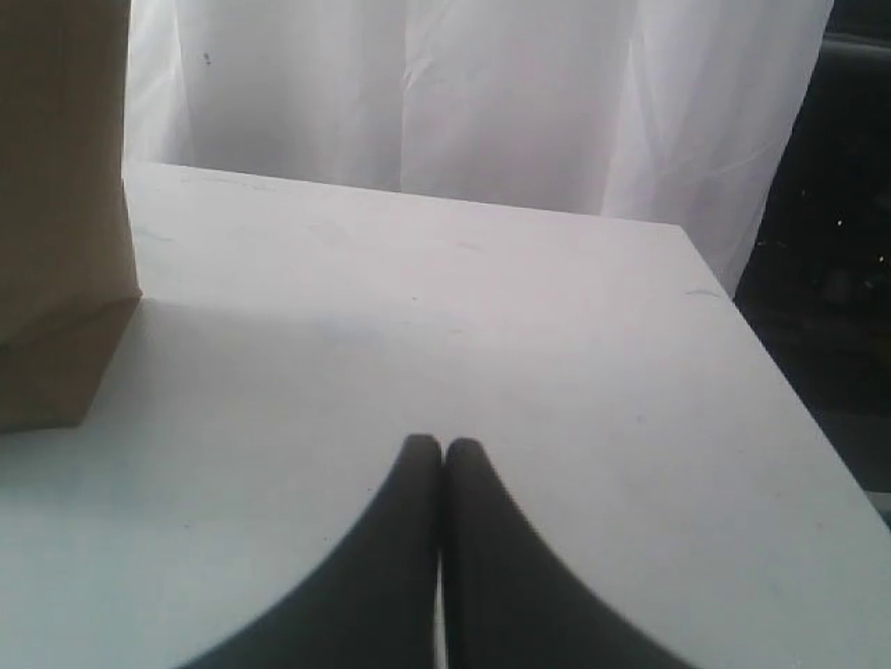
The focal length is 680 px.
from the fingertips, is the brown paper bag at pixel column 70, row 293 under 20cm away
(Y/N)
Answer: N
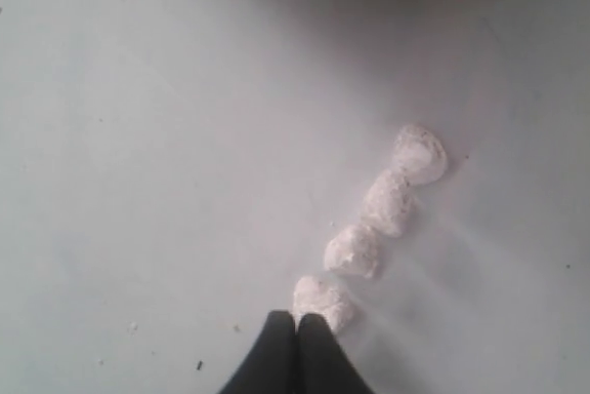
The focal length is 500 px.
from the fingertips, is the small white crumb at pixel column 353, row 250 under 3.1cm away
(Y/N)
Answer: N
